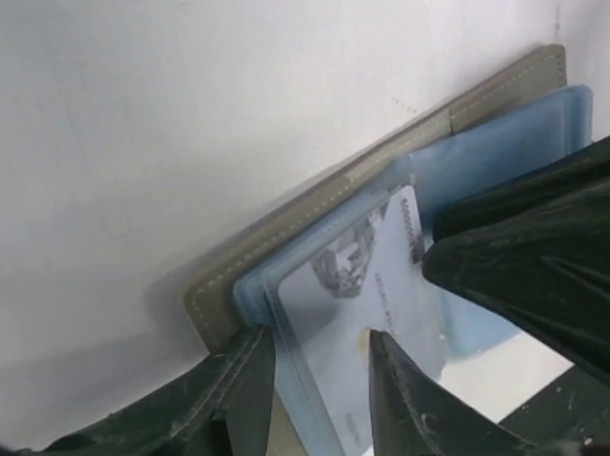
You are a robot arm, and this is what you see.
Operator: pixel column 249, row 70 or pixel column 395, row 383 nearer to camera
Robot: Pixel column 395, row 383
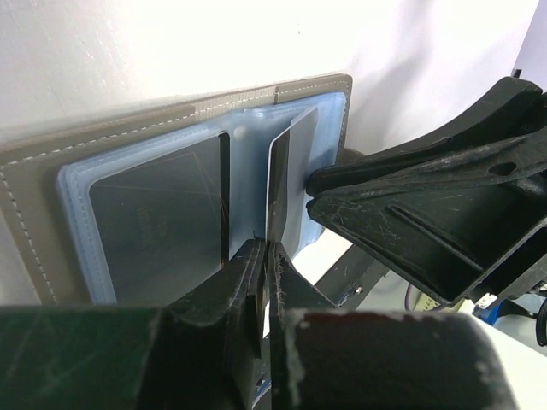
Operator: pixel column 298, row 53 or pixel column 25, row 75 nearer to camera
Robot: Pixel column 25, row 75
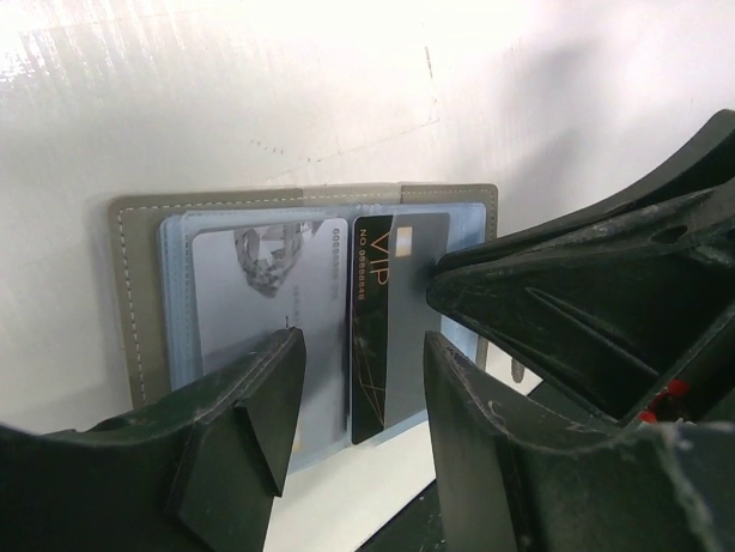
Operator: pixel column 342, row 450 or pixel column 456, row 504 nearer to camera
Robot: Pixel column 456, row 504
